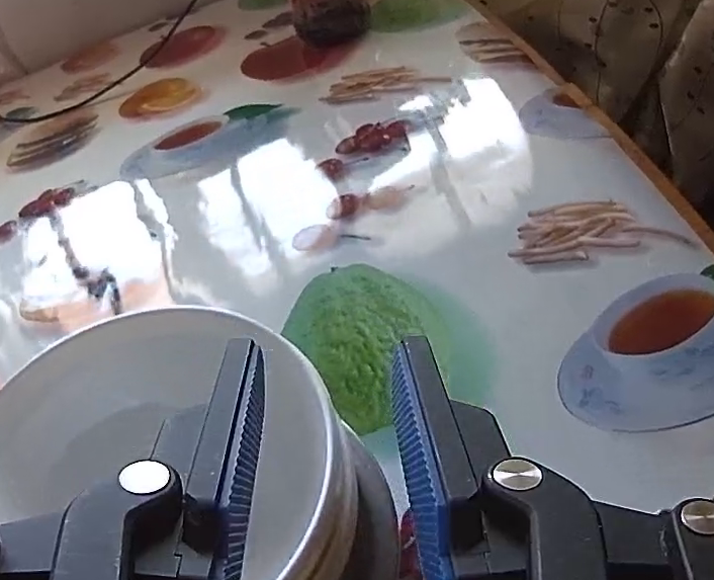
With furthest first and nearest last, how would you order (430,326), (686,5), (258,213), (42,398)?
(686,5) > (258,213) > (430,326) > (42,398)

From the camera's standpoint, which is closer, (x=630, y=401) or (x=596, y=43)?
(x=630, y=401)

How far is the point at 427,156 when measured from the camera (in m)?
0.340

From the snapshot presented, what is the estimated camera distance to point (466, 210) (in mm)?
303

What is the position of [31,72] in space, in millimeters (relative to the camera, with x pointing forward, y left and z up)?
(647, 395, 254)

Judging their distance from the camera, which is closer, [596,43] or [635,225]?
[635,225]

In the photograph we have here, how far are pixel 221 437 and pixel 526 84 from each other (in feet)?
1.092

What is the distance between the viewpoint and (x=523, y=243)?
0.279 metres

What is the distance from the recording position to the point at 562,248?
10.63 inches

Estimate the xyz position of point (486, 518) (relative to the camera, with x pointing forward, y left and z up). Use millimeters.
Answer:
(81, -18, -32)

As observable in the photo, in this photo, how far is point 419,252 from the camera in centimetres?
29.3

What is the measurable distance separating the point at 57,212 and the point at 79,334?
10.36 inches

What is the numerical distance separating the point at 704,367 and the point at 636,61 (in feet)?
1.230

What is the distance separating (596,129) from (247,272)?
20.4 cm

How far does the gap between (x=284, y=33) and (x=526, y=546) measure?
52.5 cm

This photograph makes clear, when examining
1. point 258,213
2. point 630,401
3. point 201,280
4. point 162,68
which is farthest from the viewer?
point 162,68

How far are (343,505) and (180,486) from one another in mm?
66

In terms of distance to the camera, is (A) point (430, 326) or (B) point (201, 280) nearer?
(A) point (430, 326)

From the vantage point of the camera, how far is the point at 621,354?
0.227 metres

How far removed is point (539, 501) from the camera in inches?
3.04

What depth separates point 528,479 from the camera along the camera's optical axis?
0.268 ft

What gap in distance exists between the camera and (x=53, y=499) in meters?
0.152

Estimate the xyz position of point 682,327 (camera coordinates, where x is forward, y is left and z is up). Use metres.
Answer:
(0.226, -0.130, -0.019)
